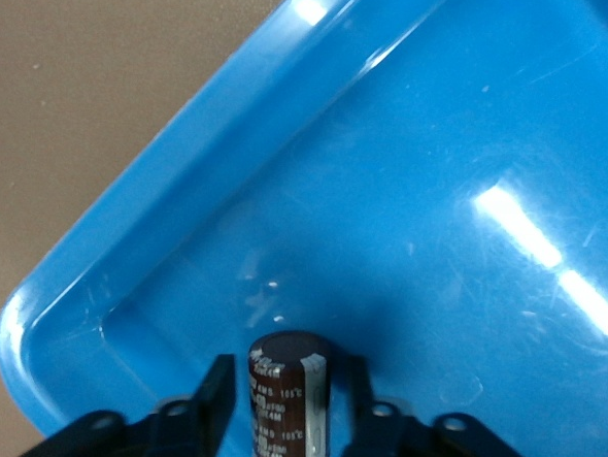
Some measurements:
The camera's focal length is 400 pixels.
point (417, 88) / the capacitor located at (288, 411) distance (centimetres):
11.1
Distance (point (558, 75), point (259, 454)) (centimetres):
15.4
point (295, 28) / point (387, 111) distance (centimetres):
4.2
